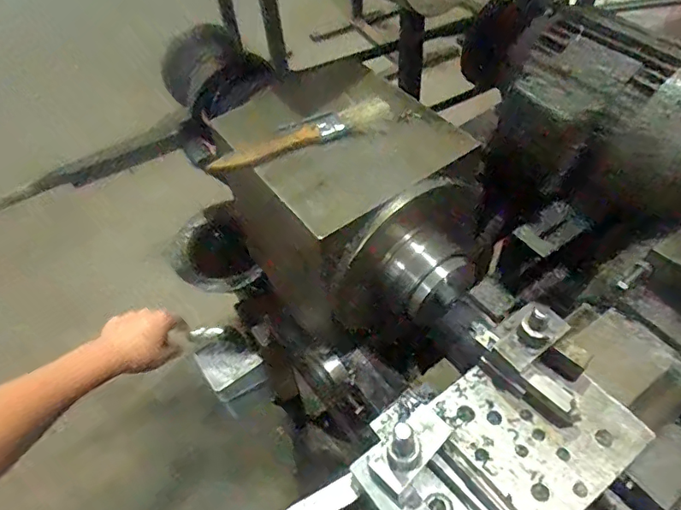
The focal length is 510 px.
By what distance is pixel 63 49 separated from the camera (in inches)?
16.21

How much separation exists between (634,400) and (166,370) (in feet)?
3.606

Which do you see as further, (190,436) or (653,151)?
(190,436)

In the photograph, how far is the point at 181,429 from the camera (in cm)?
127.4

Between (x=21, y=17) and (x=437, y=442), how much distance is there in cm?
38.7

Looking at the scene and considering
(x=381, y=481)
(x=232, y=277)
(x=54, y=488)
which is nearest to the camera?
(x=381, y=481)

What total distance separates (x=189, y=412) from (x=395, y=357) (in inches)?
37.62

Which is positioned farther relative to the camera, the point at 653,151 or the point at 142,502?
the point at 142,502

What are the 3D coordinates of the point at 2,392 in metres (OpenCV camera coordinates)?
(-0.290, 0.118, 0.435)

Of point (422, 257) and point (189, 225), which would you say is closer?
point (422, 257)

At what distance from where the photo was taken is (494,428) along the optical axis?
1.190 ft

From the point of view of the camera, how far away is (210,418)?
4.221ft

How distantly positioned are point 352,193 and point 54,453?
3.853 feet

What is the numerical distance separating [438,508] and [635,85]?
1.505 ft

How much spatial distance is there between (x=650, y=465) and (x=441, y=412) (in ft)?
0.554

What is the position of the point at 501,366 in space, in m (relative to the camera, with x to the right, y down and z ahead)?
(0.119, 0.082, 0.374)

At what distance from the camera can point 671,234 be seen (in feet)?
1.730

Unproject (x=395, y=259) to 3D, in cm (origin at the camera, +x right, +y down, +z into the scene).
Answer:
(4.3, 0.4, 39.4)

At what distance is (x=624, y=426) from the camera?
352 millimetres

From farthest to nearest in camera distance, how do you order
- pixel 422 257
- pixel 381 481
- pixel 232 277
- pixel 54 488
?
pixel 54 488 → pixel 232 277 → pixel 422 257 → pixel 381 481

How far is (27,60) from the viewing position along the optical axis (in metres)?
0.400

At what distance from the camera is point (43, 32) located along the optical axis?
37.0cm

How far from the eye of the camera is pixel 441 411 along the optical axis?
14.60 inches
